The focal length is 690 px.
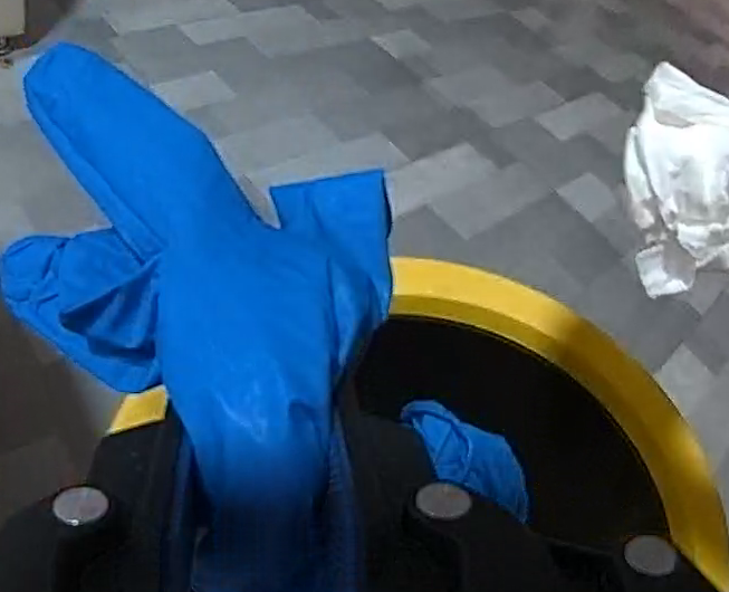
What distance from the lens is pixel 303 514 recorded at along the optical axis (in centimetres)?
9.9

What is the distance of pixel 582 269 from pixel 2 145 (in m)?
1.072

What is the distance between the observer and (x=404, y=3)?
5.865 feet

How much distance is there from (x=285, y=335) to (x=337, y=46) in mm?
1546

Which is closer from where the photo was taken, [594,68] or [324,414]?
[324,414]

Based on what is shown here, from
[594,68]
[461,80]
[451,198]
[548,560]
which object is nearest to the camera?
[548,560]

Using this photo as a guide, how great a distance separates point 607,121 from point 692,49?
1.010 meters

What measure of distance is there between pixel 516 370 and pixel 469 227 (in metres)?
0.907

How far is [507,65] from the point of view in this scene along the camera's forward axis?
1.708m

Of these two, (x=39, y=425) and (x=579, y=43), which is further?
(x=579, y=43)

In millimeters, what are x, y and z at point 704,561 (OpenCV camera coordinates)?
(158, 123, 269)

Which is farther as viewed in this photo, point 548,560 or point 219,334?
point 219,334

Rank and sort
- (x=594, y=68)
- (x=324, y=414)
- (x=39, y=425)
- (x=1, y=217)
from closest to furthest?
(x=324, y=414) → (x=39, y=425) → (x=1, y=217) → (x=594, y=68)

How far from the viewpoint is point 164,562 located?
0.074 meters

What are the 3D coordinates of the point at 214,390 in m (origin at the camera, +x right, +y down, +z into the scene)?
(-0.022, 0.014, 0.099)

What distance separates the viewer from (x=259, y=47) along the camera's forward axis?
144.1 centimetres

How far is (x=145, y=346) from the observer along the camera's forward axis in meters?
0.120

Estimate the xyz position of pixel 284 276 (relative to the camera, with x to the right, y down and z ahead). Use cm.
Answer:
(-1.3, -0.3, 11.5)

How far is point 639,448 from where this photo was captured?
318 millimetres

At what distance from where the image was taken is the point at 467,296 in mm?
334

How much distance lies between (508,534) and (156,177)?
0.291 feet

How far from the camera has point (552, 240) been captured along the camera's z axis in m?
1.278

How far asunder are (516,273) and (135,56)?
0.874 metres
